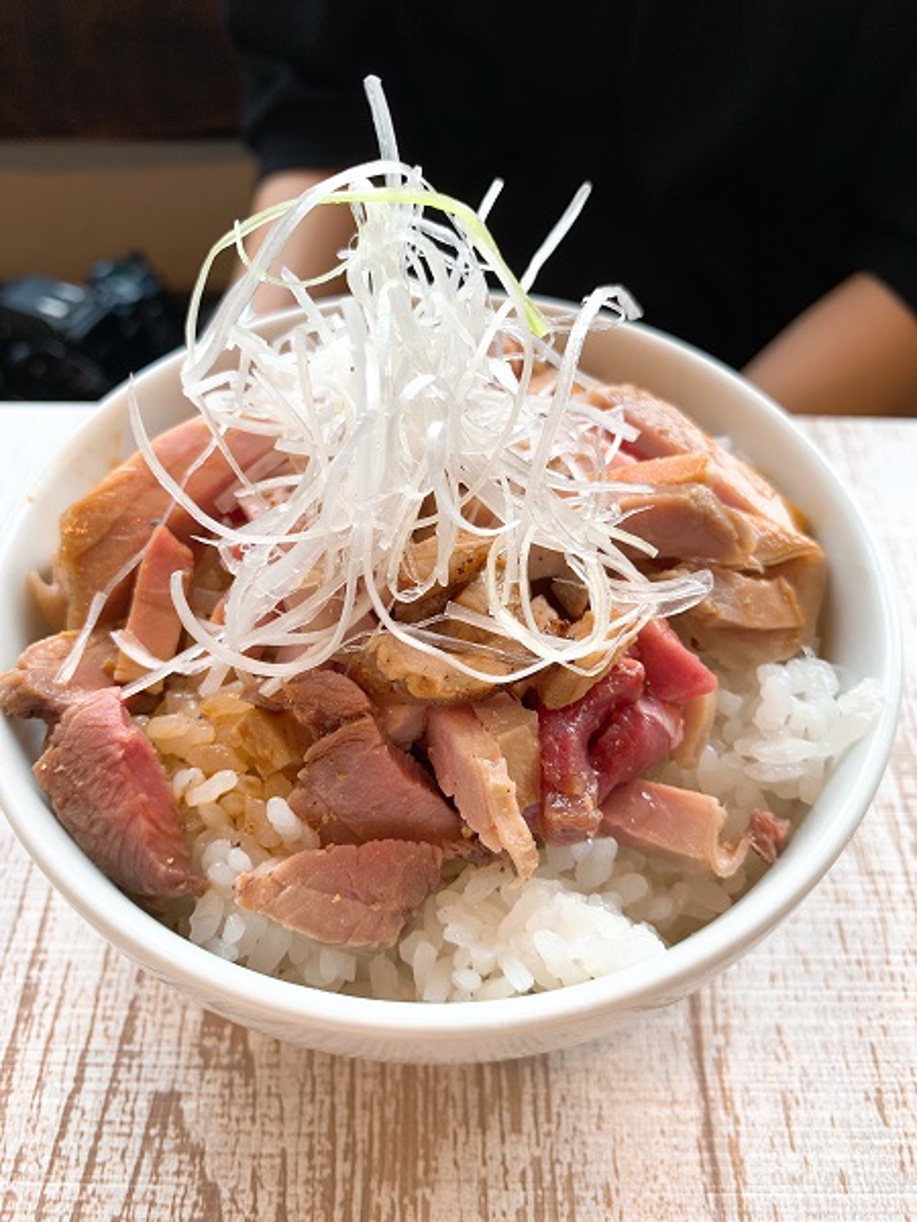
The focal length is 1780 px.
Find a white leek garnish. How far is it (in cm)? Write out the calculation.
Location: (408, 440)
Edges: (367, 86), (473, 673)
Span in pixels = √((473 - 367)² + (673 - 86)²) = 596 px
True span ≈ 9.2 cm
Depth = focal length · true span / span in pixels = 1780 · 9.2 / 596 = 27.5 cm
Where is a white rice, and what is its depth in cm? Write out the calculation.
Location: (488, 899)
Edges: (170, 917), (873, 721)
Span in pixels = √((873 - 170)² + (917 - 721)²) = 730 px
True span ≈ 11.2 cm
Depth = focal length · true span / span in pixels = 1780 · 11.2 / 730 = 27.3 cm
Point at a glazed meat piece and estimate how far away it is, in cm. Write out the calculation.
Location: (139, 514)
Edges: (43, 603), (247, 432)
Span in pixels = √((247 - 43)² + (603 - 432)²) = 266 px
True span ≈ 4.3 cm
Depth = focal length · true span / span in pixels = 1780 · 4.3 / 266 = 28.8 cm
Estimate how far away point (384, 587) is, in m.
0.273
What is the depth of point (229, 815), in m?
0.275
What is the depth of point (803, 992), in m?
0.290
